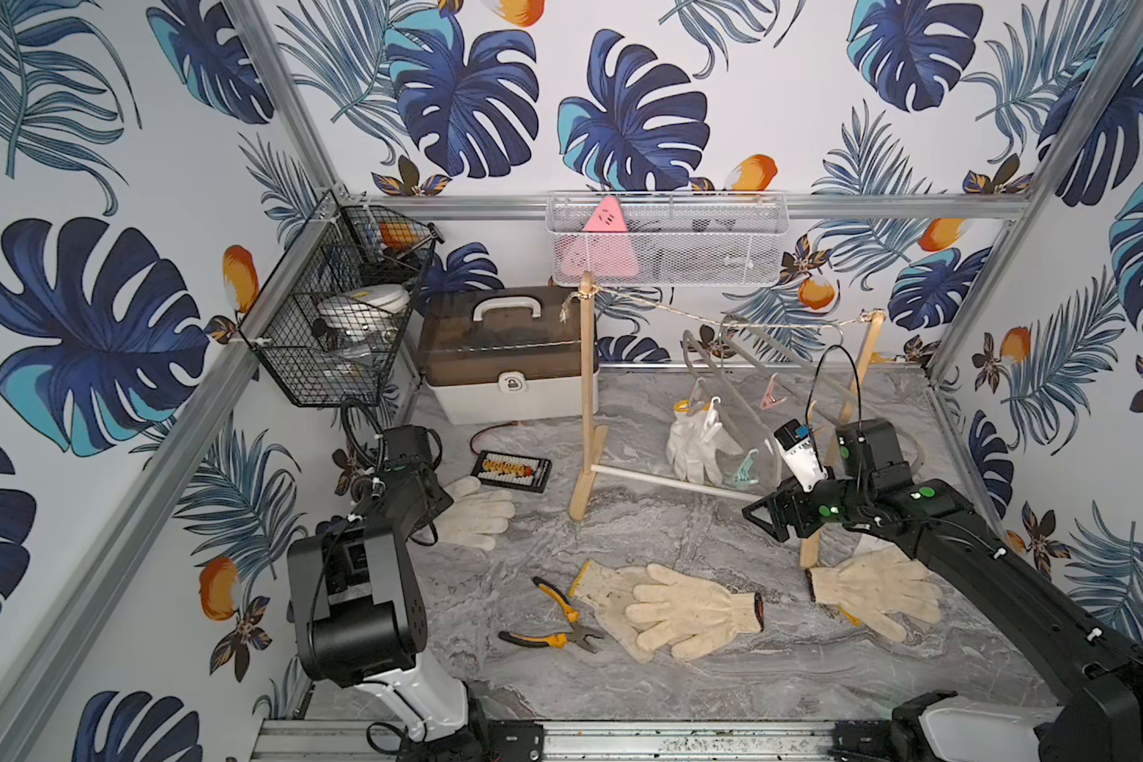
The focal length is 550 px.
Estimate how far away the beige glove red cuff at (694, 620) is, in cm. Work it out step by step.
Endpoints: (683, 659), (705, 580)
Real size ≈ 12.8 cm
Apparent size = sqrt((705 - 683)^2 + (659 - 580)^2) = 82 px
Depth = focal length * real size / apparent size = 550 * 12.8 / 82 = 85.9 cm
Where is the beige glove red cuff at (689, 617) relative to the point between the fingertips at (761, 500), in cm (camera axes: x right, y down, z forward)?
-10.4, 19.4, 5.9
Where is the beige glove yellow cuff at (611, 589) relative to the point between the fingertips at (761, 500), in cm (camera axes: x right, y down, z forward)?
-23.0, 15.9, 9.1
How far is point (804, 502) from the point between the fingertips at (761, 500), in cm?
10.6
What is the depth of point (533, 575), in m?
0.928
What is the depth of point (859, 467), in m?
0.650
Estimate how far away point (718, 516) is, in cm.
100.3
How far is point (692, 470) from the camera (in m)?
1.003
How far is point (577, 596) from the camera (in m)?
0.900
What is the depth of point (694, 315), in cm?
71.0
